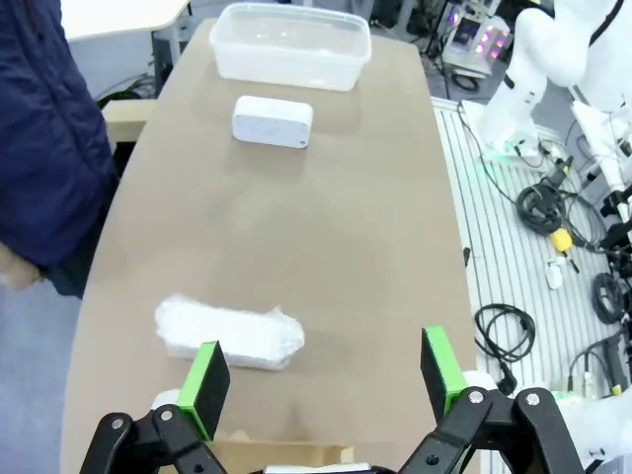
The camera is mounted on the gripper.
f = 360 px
Check whether the distance from the camera to the surface at (407,63) exceeds 500 mm. yes
Has the surface at (315,244) got more than 300 mm of space between it and the camera? yes
Between the surface at (563,317) and the surface at (315,244), how far is it, in mm? 627 mm
Checking: how far is the surface at (325,400) from my camera right now, in mm? 442 mm
From where the camera is, is the surface at (254,289) the more distant one compared to the surface at (563,317)? no
